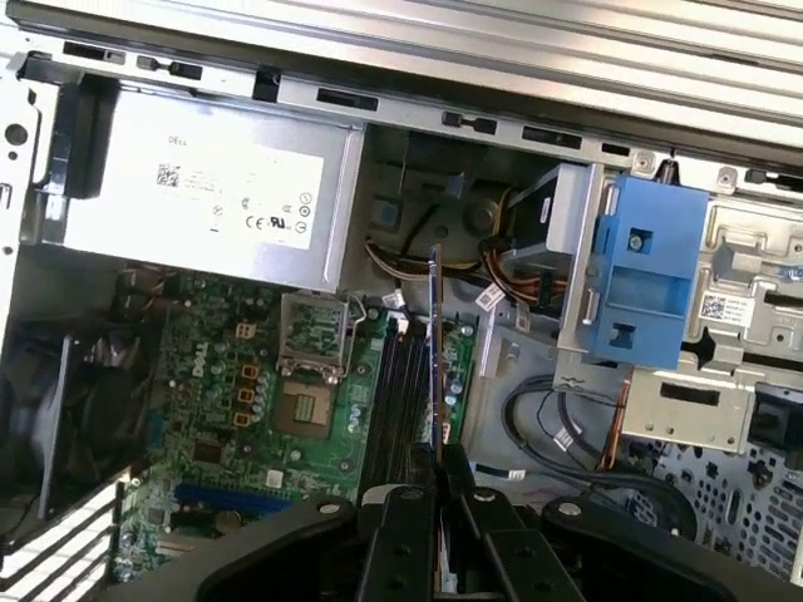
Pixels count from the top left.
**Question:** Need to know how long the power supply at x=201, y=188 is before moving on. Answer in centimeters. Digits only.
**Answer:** 11.4

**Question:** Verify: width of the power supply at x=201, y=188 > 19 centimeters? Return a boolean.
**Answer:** false

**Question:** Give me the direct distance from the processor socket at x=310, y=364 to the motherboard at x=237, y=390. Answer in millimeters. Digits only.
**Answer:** 60

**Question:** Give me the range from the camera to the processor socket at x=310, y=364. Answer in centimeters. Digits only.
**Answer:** 37.0

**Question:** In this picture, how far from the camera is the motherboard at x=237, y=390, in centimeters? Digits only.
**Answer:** 37.5

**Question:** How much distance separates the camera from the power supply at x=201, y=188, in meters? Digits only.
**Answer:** 0.228

